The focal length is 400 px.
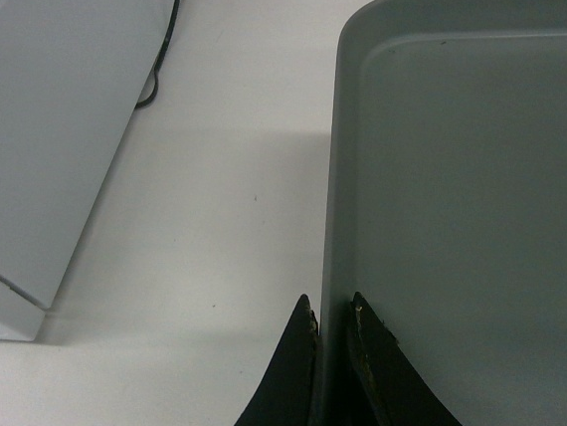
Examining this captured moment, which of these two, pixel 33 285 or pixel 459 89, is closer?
pixel 459 89

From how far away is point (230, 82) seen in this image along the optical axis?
0.309 m

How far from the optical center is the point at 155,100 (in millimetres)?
303

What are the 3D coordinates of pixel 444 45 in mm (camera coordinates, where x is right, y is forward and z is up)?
(65, 160, 68)

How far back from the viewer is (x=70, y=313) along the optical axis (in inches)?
7.86

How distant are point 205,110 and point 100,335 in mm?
168

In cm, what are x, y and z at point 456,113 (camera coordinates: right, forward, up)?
(6.1, 14.1, 3.5)

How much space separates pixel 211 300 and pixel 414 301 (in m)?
0.118

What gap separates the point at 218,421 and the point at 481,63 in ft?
0.585

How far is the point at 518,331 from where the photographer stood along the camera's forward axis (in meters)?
0.099

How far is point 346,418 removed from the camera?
8.5 cm

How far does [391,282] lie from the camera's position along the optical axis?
0.362 feet

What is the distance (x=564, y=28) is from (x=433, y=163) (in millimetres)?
88

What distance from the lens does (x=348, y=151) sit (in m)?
0.128

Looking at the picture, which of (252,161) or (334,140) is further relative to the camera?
(252,161)

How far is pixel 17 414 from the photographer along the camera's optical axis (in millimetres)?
173

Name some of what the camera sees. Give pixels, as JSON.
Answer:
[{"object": "white box", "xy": [46, 141]}]

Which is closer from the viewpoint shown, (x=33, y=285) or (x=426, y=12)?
(x=426, y=12)
